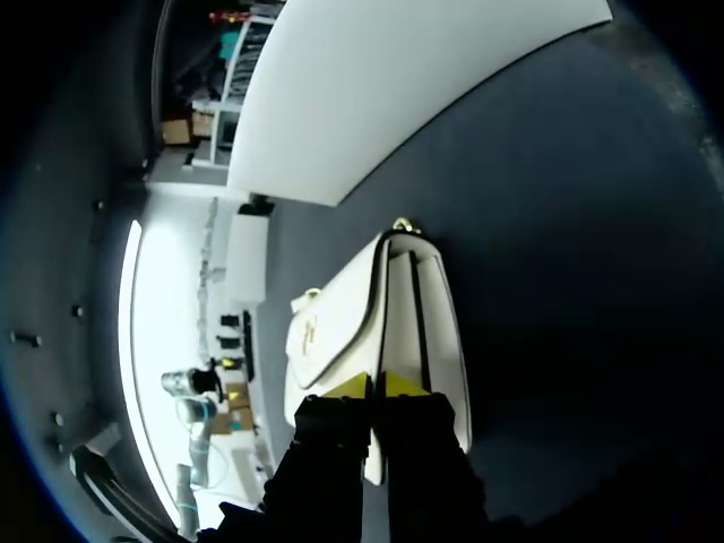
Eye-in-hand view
Query: What is the depth value of pixel (197, 215)? Give it in cm.
Result: Depth: 265.9 cm.
Query: how far is it pixel (259, 338) to pixel (197, 215)
Give it in cm.
Result: Looks like 294.0 cm.
Query: How far does pixel (223, 436) lie from the point of view of this shot? Give it in cm.
Result: I'd estimate 216.9 cm.
Query: I want to know how far pixel (313, 235) is from pixel (223, 436). Give it in cm.
Result: They're about 332.0 cm apart.
Query: Please compute the straight-line distance between pixel (352, 195) and pixel (214, 113). Give it in cm.
Result: Close to 318.7 cm.
